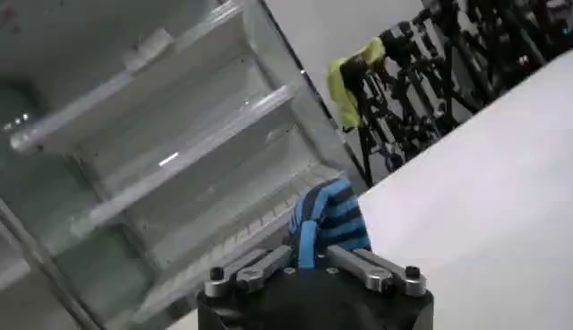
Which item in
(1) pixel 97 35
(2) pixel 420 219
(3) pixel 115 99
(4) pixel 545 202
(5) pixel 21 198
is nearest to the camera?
(4) pixel 545 202

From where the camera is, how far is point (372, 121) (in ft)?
3.900

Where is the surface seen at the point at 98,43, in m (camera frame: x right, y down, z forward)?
(-0.839, -0.556, 1.303)

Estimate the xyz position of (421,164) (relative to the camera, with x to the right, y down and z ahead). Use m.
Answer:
(0.268, -0.008, 0.590)

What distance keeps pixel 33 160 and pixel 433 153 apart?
50.27 inches

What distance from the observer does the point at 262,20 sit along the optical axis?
925 millimetres

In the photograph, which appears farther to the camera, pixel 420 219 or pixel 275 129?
pixel 275 129

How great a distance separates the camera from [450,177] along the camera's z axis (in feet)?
1.562

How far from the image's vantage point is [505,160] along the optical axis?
0.429 metres

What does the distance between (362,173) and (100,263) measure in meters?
0.968

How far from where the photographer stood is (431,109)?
1.237 m

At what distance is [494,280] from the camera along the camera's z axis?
268 mm

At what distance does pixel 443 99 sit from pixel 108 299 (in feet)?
5.219

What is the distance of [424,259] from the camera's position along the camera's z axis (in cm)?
34.5

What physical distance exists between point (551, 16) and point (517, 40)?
134mm

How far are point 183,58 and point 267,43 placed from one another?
31.2 cm

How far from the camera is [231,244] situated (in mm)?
1086

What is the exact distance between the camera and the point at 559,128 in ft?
1.383

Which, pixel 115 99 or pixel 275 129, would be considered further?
pixel 275 129

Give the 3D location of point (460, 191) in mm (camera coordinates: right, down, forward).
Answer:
(250, 33, 424)

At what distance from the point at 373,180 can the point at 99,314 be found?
1.222 meters

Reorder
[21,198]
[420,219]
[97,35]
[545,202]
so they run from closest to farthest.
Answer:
[545,202], [420,219], [21,198], [97,35]

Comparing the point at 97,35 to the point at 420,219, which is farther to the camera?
the point at 97,35
